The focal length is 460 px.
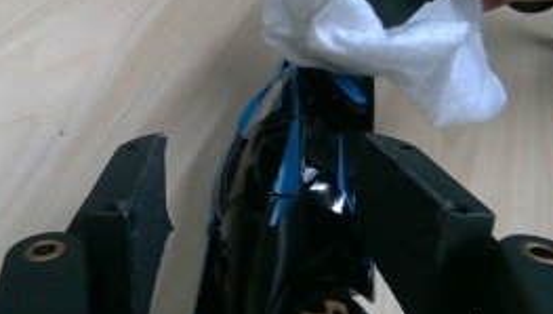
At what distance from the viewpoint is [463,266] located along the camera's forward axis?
7.4cm

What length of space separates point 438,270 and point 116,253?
50 mm

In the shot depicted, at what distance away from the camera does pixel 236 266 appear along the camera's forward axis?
0.096 metres

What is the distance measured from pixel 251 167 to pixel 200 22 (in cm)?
13.7

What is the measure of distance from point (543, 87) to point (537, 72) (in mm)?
11

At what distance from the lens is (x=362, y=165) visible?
96 millimetres

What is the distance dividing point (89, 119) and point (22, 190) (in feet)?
0.125

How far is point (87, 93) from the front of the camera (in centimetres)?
17.8

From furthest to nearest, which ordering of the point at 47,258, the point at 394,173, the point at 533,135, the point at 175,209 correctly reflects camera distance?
the point at 533,135 → the point at 175,209 → the point at 394,173 → the point at 47,258

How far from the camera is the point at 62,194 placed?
0.508 ft

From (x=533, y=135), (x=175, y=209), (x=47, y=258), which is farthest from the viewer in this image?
(x=533, y=135)

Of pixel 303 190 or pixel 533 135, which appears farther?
pixel 533 135

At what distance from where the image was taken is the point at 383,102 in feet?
0.779

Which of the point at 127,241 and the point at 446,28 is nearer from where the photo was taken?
the point at 127,241

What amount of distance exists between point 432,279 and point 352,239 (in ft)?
0.088

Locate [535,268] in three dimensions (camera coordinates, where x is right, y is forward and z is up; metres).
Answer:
(0.034, 0.065, -0.015)

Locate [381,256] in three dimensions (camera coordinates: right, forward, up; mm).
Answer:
(19, 89, -18)

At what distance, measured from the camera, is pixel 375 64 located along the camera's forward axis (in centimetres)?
12.2

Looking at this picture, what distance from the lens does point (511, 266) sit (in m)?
0.066

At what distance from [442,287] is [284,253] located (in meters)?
0.031

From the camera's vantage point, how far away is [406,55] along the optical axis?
0.402ft

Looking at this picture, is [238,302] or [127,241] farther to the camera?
[238,302]

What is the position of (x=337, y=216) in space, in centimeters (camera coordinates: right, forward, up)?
(1.3, 10.2, -1.3)
